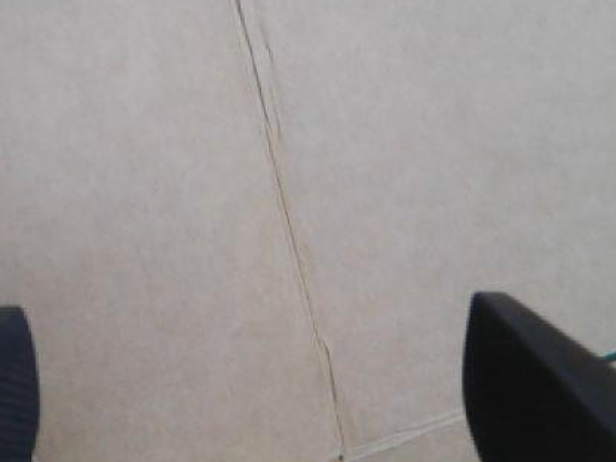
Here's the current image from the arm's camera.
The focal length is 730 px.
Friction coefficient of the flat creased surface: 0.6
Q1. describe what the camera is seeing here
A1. A plain, light brownish-grey surface that looks like cardboard, with a creased line running down it, dark blurry gripper fingers in the lower corners and a bit of teal at the right edge.

Q2. Please determine how far apart the surface at x=354, y=76 and the surface at x=454, y=179 are. (Unit: inches)
A2. 2.1

Q3. Estimate, in the real 3D scene, the distance from the spot seen at x=94, y=168 to the board seen at x=101, y=138. (Unit: inches)
A3. 0.4

Q4. What's the depth to the spot seen at x=94, y=168? (Unit: inches)
A4. 9.3

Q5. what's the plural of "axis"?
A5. The plural of "axis" is "axes".

Q6. From this vantage point, how far off is the board seen at x=101, y=138? (Unit: inches)
A6. 9.3

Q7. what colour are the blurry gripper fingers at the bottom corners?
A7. They're very dark, close to black.

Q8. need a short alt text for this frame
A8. Wrist-camera view of a creased, cardboard-like surface between two dark gripper fingers.

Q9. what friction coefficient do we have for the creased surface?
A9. The friction coefficient is given as 0.6.

